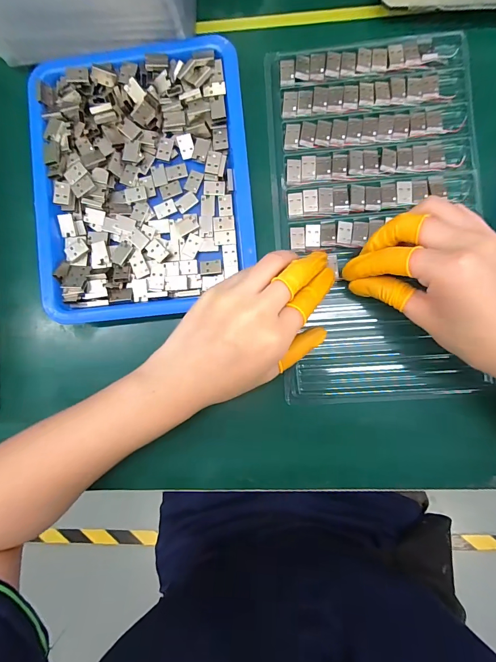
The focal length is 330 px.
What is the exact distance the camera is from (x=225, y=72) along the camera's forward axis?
0.26 meters

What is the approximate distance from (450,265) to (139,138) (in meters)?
0.25

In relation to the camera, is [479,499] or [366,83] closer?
[366,83]

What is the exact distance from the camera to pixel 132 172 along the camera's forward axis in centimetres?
27.6

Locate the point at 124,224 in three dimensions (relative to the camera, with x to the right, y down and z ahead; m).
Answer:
(-0.101, -0.087, 0.271)

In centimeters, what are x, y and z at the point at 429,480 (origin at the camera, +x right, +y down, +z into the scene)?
(14.4, 11.9, 26.5)

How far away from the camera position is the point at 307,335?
9.97 inches

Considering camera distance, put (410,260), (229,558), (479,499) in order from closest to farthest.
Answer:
(410,260) < (229,558) < (479,499)

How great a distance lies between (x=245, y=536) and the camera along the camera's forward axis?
35.9 cm

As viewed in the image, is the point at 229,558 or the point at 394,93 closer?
the point at 394,93

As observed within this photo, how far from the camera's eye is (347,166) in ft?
0.88

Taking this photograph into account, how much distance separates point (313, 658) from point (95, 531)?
3.670 feet

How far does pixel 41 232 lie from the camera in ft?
0.88

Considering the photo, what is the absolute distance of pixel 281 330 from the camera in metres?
0.22

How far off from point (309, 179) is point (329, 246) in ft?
0.19

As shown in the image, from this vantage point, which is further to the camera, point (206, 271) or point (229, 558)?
point (229, 558)

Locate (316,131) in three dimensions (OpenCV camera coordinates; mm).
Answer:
(55, -162, 270)

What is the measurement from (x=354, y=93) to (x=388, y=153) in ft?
0.18

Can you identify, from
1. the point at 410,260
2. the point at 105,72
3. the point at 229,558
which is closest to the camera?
the point at 410,260

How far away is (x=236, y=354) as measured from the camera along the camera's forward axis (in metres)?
0.21

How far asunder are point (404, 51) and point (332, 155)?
10.0cm

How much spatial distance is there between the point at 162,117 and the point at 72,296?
16.3 centimetres

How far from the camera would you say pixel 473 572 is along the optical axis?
99.3 cm
